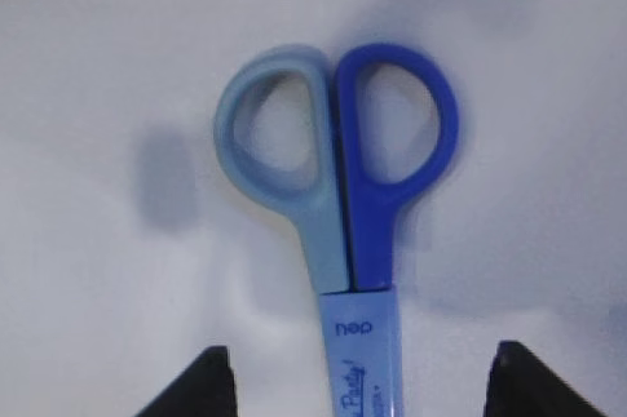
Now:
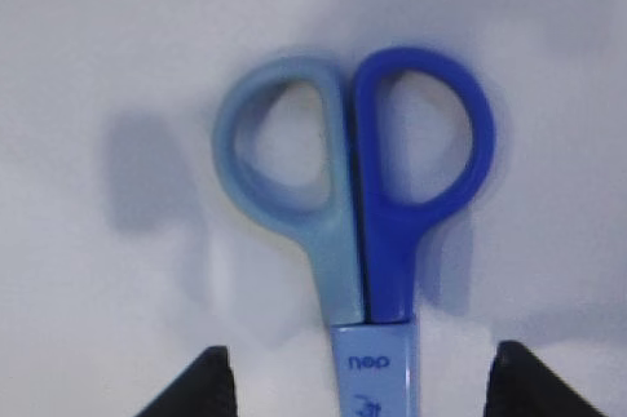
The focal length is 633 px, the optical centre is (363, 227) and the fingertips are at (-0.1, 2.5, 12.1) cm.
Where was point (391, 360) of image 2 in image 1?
[373, 326]
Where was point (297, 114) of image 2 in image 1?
[288, 106]
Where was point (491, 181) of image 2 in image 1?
[457, 161]
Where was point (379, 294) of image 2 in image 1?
[362, 264]
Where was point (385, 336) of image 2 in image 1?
[368, 303]
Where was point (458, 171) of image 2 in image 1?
[428, 152]
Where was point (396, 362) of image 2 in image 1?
[378, 327]
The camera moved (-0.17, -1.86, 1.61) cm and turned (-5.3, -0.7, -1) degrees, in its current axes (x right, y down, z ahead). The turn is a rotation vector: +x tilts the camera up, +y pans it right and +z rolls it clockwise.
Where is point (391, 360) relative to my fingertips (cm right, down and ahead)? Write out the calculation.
In image 1: (373, 326)
Lens distortion: small
With the camera's turn undone = (373, 326) rotated by (5.3, 0.7, 1) degrees = (379, 267)
Parallax in y = 267 − 360 = -93 px
Pixels from centre = 267 − 227 = 40 px
Depth = (focal length × move down − pixels from centre × move ahead) / parallax = (633 × (-1.86) − 40 × 1.61) / (-93) = (-1177.38 − 64.4) / (-93) = -1241.78 / (-93) = 13.4 cm
Right of the camera = (x − centre x) × depth / focal length = (391 − 363) × 13.4 / 633 = 0.6 cm
Down from the camera = (y − centre y) × depth / focal length = (360 − 227) × 13.4 / 633 = 2.8 cm
Offset = (right, down, depth) − fingertips = (0.6, 2.8, 13.4) − (-0.1, 2.5, 12.1) = (0.7, 0.3, 1.3) cm
If I closed now, would that point be between the fingertips? maybe
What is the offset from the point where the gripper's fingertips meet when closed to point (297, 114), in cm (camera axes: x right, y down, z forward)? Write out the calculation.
In image 1: (288, 106)
Lens distortion: small
With the camera's turn undone = (288, 106) rotated by (5.3, 0.7, 1) degrees = (297, 43)
Parallax in y = 43 − 114 = -71 px
Pixels from centre = 43 − 227 = -184 px
Depth = (focal length × move down − pixels from centre × move ahead) / parallax = (633 × (-1.86) − (-184) × 1.61) / (-71) = (-1177.38 − (-296.24)) / (-71) = -881.14 / (-71) = 12.4 cm
Right of the camera = (x − centre x) × depth / focal length = (297 − 363) × 12.4 / 633 = -1.3 cm
Down from the camera = (y − centre y) × depth / focal length = (114 − 227) × 12.4 / 633 = -2.2 cm
Offset = (right, down, depth) − fingertips = (-1.3, -2.2, 12.4) − (-0.1, 2.5, 12.1) = (-1.2, -4.7, 0.3) cm
If I closed now, would that point be between the fingertips? no
